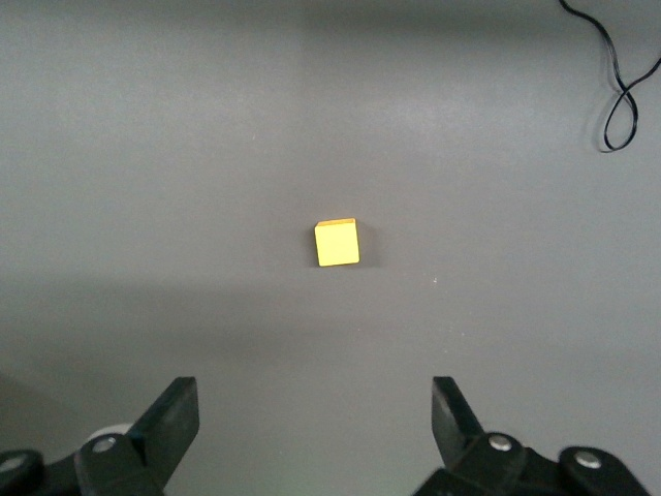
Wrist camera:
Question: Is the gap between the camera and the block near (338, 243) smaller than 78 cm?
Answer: Yes

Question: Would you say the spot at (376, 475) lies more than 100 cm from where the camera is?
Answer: No

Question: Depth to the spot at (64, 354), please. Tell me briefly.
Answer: Depth: 59.5 cm.

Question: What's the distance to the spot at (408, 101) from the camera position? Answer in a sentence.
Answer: The camera is 50.9 cm from the spot at (408, 101).

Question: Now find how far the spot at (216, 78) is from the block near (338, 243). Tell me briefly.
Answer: Straight line: 26.6 cm.

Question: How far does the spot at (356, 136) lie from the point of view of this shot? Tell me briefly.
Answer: 51.9 cm or so.

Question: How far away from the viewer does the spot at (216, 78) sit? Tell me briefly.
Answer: Somewhere near 51.3 cm.

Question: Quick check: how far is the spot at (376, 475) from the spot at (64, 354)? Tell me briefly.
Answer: roughly 50.8 cm

